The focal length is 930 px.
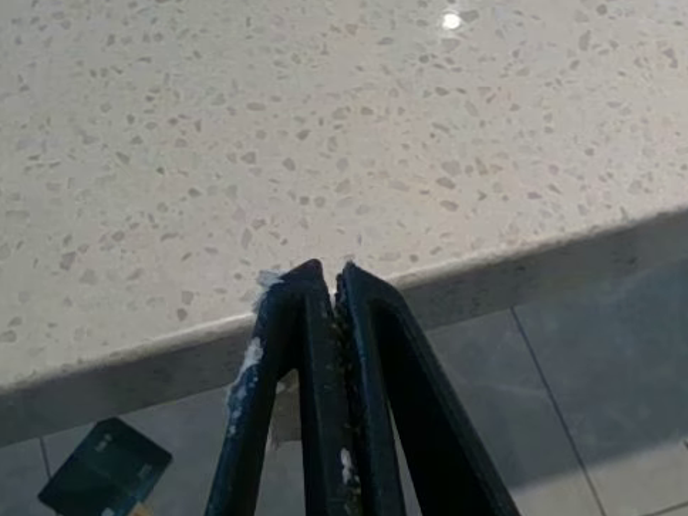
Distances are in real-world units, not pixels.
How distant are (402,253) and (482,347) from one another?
35.99 inches

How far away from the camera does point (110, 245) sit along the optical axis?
0.229 meters

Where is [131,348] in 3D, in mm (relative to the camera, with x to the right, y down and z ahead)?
(-51, 21, 216)

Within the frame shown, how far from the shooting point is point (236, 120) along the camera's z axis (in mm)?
251

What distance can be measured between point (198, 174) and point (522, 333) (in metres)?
0.948

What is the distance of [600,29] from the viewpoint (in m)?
0.280

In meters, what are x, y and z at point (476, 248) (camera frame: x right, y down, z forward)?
(0.032, -0.002, 0.238)

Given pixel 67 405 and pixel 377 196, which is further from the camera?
pixel 377 196

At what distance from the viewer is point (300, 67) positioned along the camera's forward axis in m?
0.262

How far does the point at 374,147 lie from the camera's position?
251 mm

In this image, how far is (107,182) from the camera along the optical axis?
0.238 meters

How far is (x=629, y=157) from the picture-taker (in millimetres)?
258

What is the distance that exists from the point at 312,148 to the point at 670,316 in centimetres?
103.0

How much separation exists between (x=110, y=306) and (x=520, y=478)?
0.910 m

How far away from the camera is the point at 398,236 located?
238mm

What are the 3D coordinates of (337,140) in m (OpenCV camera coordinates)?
(-0.002, -0.031, 0.251)

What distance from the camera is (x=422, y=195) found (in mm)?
246

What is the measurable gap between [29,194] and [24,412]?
0.185 feet

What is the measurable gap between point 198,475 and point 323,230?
31.78 inches
